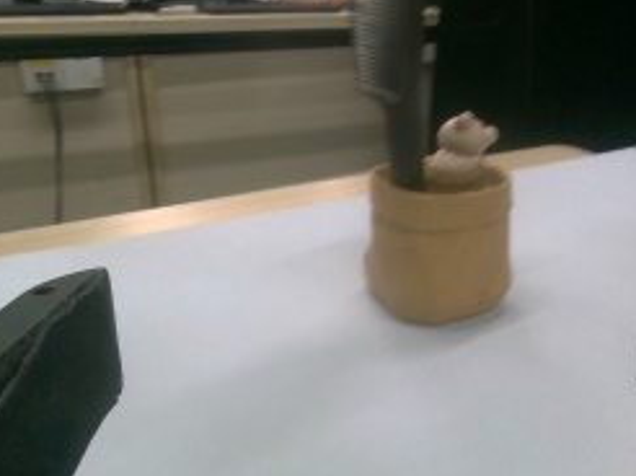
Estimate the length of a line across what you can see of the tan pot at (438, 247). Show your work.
Actual size ≈ 7.5 cm
Edge pixels: (371, 245), (508, 245)
Size in pixels = 508 - 371 = 137 px
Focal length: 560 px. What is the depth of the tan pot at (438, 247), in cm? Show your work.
Depth = focal length * actual size / size in pixels = 560 * 7.5 / 137 = 30.7 cm
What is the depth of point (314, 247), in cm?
39.9
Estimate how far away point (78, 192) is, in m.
1.416
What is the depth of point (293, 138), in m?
1.685
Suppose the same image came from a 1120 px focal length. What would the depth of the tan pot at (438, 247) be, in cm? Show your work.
Depth = focal length * actual size / size in pixels = 1120 * 7.5 / 137 = 61.3 cm
